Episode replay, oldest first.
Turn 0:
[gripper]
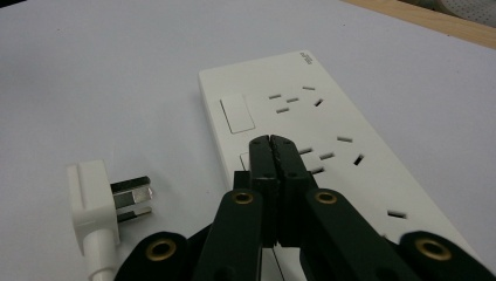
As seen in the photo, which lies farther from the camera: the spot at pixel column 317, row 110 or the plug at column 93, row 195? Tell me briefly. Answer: That's the spot at pixel column 317, row 110.
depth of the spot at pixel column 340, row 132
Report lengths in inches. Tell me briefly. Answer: It's 5.5 inches away.
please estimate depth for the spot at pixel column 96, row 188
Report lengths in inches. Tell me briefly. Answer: I'd say 4.4 inches.
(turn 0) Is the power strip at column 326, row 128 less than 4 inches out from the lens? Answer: no
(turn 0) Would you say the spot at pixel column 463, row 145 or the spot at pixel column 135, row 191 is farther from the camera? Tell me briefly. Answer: The more distant is the spot at pixel column 463, row 145.
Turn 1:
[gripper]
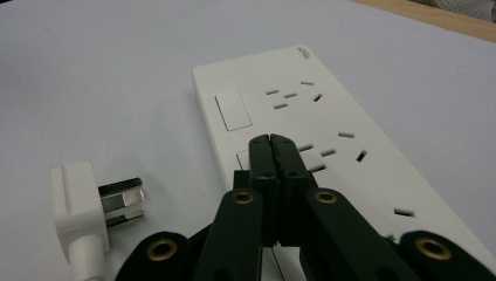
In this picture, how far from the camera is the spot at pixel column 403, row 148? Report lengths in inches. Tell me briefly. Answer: It's 6.1 inches away.
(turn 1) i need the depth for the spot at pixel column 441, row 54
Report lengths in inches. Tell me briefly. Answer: Around 8.4 inches.
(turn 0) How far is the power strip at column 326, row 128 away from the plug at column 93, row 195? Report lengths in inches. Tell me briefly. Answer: It's about 4.7 inches.
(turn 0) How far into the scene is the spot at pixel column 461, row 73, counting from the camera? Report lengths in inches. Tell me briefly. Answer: It's about 8.1 inches away.
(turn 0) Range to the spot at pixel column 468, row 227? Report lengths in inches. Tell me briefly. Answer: That's 5.1 inches.
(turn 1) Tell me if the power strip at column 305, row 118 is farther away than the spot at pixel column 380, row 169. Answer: yes
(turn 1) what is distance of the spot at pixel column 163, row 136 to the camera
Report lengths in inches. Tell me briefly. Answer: Approximately 6.5 inches.
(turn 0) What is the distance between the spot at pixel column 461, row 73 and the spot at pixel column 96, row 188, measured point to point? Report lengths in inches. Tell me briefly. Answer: Around 10.6 inches, point to point.
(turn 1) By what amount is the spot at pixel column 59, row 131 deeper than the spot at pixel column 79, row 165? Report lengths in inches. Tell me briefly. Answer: Around 2.2 inches, I think.
